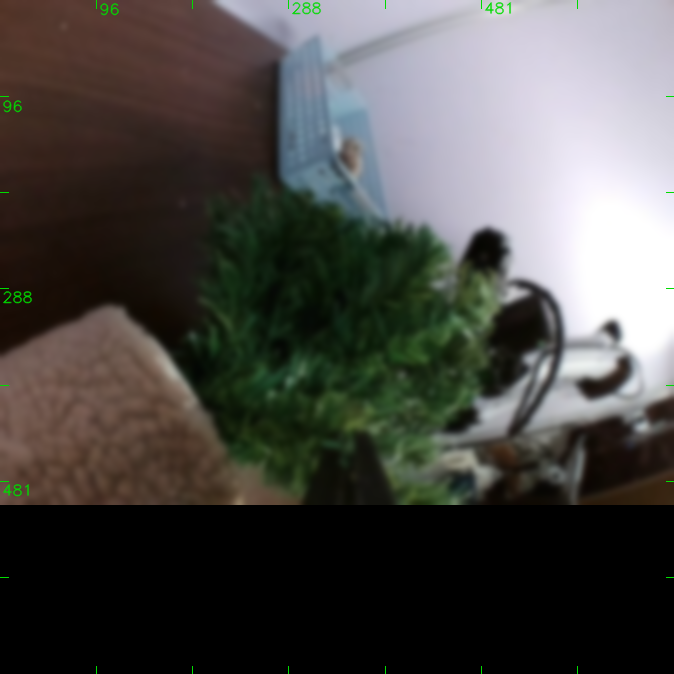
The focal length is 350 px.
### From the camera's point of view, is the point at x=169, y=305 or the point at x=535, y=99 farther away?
point at x=535, y=99

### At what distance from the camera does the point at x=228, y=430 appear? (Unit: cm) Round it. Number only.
12

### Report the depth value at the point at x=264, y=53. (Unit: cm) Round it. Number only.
48

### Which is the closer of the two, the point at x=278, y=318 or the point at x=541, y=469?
point at x=278, y=318

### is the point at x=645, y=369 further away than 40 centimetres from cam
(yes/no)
yes

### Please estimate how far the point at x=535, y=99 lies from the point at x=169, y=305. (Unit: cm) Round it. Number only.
79

